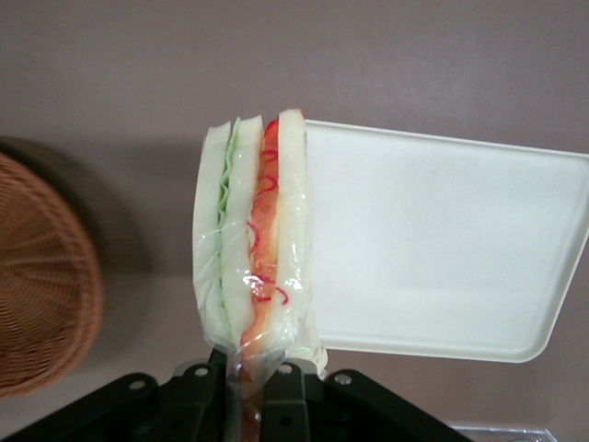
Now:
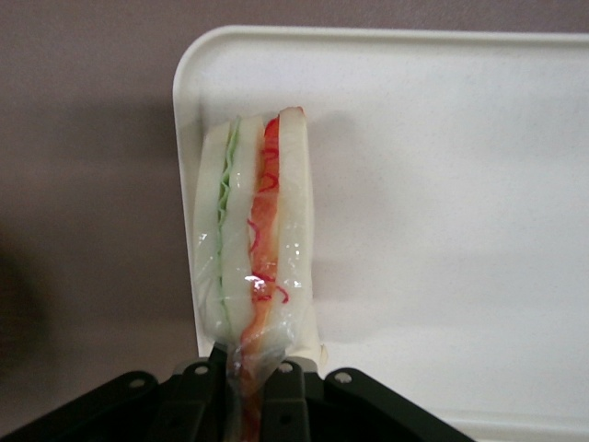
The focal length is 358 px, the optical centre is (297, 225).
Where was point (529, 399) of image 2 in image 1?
[438, 330]
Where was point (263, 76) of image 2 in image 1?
[308, 142]
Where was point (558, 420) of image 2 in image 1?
[453, 343]
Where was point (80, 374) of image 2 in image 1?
[166, 310]
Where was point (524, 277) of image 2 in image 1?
[433, 255]
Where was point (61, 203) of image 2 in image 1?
[182, 199]
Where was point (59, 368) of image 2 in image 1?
[153, 306]
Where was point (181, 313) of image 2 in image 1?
hidden
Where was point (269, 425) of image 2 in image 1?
on the gripper
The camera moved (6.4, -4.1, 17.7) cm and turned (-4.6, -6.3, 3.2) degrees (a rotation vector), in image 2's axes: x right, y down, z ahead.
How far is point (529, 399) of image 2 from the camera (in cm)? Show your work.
Match in image 1: (438, 330)
Lens distortion: small
Without the rotation = (438, 330) rotated by (4.6, 6.3, -3.2) degrees = (488, 295)
Disparity in y = 295 − 399 = -104 px
Pixels from centre = 295 − 225 = 70 px
Depth = (focal length × move down − pixels from centre × move ahead) / disparity = (358 × (-4.1) − 70 × 17.7) / (-104) = (-1467.8 − 1239) / (-104) = -2706.8 / (-104) = 26.0 cm
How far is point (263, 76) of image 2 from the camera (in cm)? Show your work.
Match in image 1: (308, 142)
Lens distortion: small
Without the rotation = (308, 142) rotated by (4.6, 6.3, -3.2) degrees = (343, 109)
Disparity in x = 343 − 263 = 80 px
Pixels from centre = 343 − 297 = 46 px
Depth = (focal length × move right − pixels from centre × move ahead) / disparity = (358 × 6.4 − 46 × 17.7) / 80 = (2291.2 − 814.2) / 80 = 1477 / 80 = 18.5 cm
